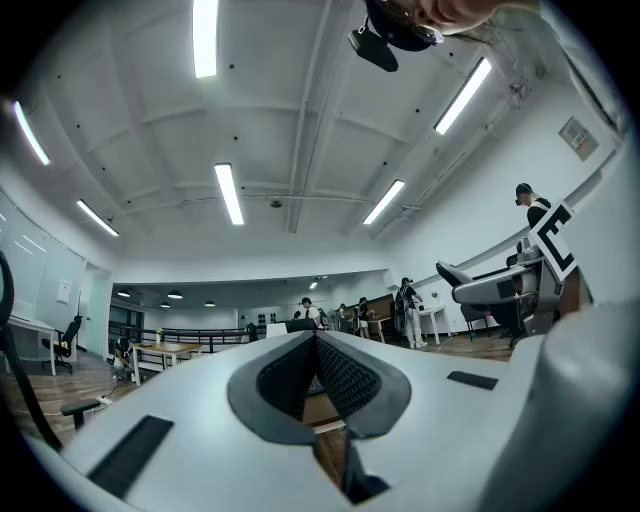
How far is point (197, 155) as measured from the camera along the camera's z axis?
1922 millimetres

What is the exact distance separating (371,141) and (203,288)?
704.6cm

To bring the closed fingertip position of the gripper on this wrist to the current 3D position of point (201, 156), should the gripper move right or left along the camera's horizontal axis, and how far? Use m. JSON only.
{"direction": "left", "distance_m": 2.084}

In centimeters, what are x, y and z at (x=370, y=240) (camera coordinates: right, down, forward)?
(172.1, -51.9, 484.7)

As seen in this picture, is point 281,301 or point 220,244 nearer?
point 220,244

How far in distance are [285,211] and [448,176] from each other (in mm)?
3950

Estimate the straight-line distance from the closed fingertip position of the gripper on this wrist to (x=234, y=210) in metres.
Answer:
2.61

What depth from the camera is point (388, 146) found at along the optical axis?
2.27 metres

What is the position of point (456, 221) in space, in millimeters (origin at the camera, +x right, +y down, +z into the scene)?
(3046, -767, 2600)

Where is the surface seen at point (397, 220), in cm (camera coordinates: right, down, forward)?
(212.0, -96.1, 373.2)

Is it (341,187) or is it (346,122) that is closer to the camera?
(346,122)

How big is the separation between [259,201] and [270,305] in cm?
389.0

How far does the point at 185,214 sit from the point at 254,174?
2.25 m

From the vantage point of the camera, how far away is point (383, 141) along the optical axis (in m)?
2.18

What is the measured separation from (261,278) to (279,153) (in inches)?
108.86

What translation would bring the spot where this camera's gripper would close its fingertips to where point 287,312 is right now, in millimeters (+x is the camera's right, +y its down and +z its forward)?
(-1247, 2183, 5552)

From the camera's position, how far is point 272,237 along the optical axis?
399.1 centimetres

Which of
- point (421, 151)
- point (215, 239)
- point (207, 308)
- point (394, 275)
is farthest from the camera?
point (207, 308)

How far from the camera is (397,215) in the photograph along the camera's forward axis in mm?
3765

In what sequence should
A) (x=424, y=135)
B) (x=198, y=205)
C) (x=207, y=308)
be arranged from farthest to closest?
(x=207, y=308) → (x=198, y=205) → (x=424, y=135)

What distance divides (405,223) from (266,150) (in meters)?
3.98

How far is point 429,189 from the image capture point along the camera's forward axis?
285.5cm

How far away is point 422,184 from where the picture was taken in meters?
2.93

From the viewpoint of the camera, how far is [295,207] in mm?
3462

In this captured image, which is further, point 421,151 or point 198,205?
point 198,205

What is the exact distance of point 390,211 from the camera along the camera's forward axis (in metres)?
3.85

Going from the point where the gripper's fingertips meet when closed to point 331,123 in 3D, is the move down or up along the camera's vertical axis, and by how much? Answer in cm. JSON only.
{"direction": "up", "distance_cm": 194.4}
